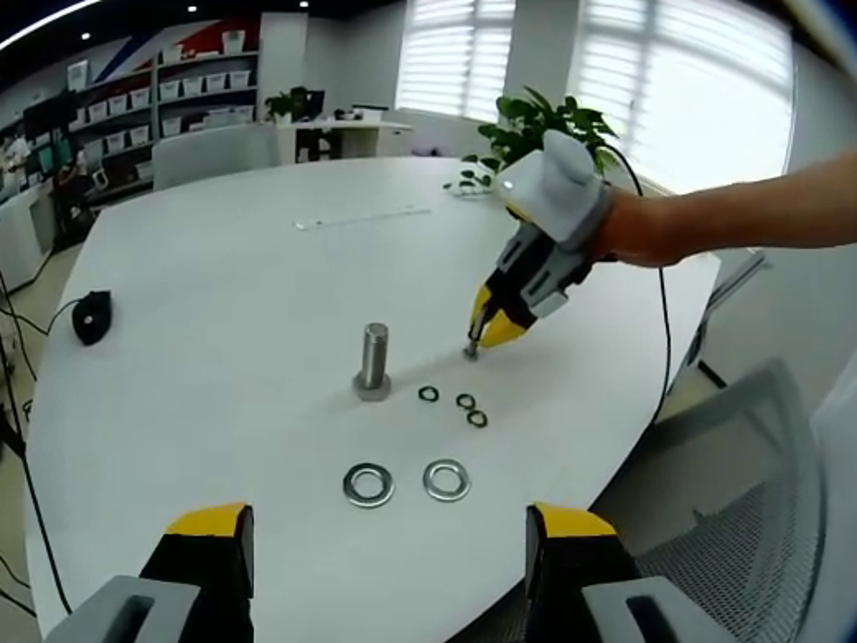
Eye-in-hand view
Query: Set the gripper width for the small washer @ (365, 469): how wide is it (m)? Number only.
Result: 0.036
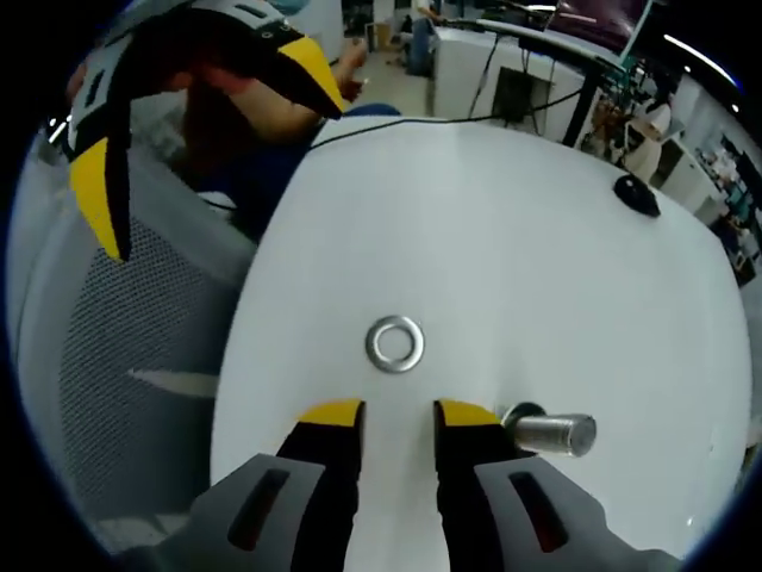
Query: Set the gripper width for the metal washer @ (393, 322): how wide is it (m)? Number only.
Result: 0.036
